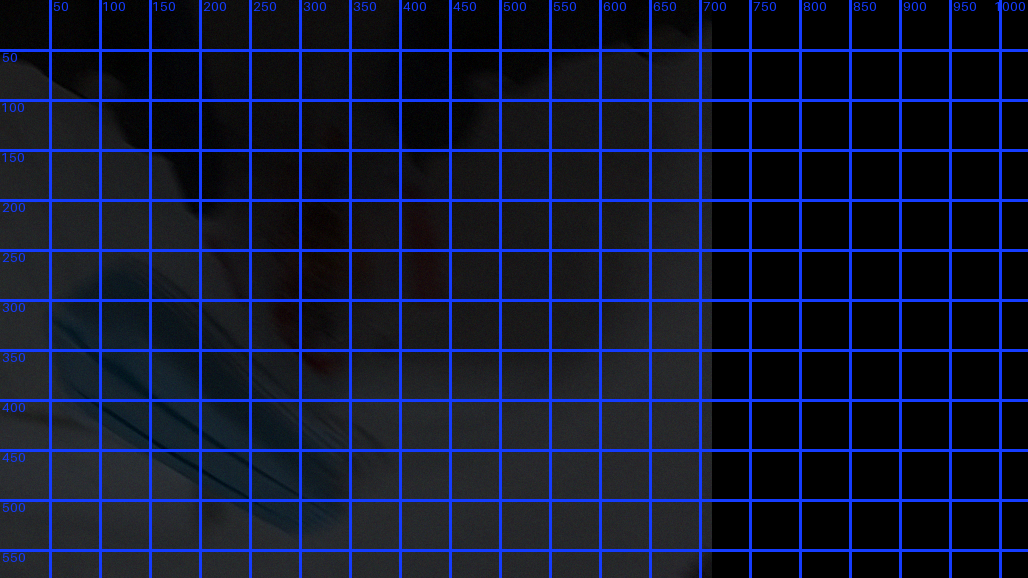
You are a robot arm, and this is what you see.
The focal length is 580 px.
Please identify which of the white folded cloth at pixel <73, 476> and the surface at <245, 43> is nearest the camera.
the surface at <245, 43>

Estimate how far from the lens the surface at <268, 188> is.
12.9 cm

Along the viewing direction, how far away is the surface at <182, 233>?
13.6 cm

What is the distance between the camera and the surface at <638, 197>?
12.9 cm

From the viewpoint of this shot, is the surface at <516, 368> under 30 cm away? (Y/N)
Y

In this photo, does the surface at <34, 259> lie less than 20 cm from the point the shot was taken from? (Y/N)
Y

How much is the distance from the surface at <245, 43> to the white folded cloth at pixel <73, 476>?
13.7 cm

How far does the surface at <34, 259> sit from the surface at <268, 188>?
6.8 cm

